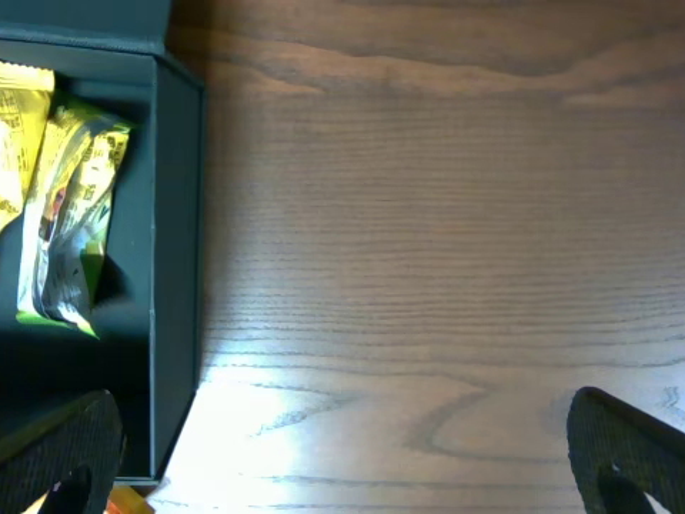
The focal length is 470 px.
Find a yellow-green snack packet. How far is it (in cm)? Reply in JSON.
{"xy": [86, 137], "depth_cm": 21.6}
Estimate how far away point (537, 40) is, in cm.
25.4
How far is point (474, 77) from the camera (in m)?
0.256
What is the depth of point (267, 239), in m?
0.265
